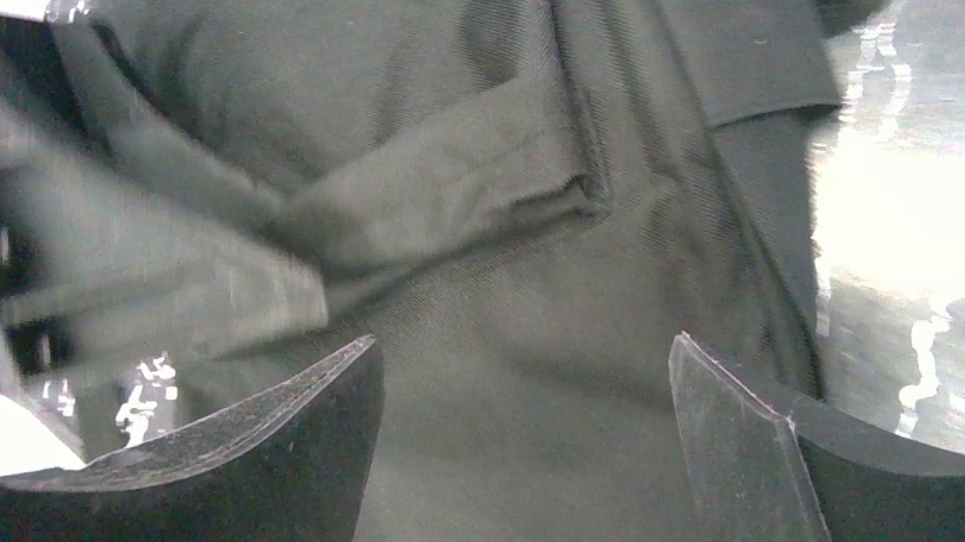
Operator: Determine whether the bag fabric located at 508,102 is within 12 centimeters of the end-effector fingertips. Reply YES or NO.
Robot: YES.
